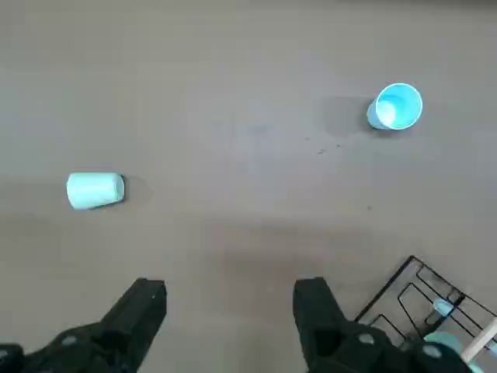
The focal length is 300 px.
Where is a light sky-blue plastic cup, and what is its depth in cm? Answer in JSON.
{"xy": [90, 189], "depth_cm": 56.5}
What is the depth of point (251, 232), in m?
0.611
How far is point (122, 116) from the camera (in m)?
0.608
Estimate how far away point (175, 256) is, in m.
0.624
